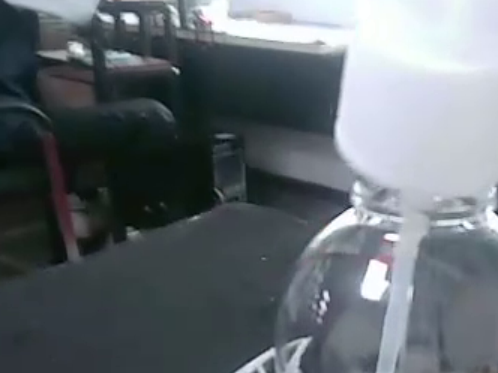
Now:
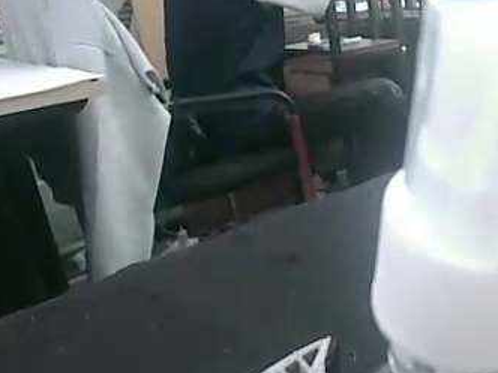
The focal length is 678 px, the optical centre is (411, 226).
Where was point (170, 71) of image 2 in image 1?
out of view
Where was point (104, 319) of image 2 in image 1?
out of view
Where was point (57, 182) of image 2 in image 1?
out of view
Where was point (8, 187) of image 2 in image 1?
out of view
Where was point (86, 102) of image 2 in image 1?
out of view
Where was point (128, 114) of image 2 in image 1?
out of view
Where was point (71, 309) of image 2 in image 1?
out of view
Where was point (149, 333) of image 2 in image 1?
out of view
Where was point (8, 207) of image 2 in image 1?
out of view
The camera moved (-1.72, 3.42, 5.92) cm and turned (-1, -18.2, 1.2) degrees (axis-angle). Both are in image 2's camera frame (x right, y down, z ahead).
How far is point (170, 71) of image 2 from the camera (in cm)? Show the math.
Match in image 1: out of view, so can't triangulate
Depth ≈ 153.8 cm
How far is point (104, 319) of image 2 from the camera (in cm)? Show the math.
Match in image 1: out of view, so can't triangulate
Depth ≈ 30.4 cm
